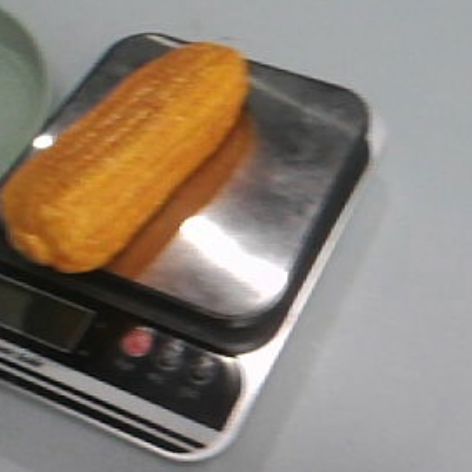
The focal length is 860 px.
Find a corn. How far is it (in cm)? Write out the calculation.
Pixel: (74, 204)
Endpoints: (89, 113), (169, 194)
Span in the image = √((169 − 89)² + (194 − 113)²) = 114 px
True span ≈ 4.5 cm
Distance from the camera = focal length × true span ÷ span in the image = 860 × 4.5 ÷ 114 = 33.9 cm
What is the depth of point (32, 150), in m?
0.384
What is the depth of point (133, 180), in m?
0.333
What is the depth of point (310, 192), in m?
0.365
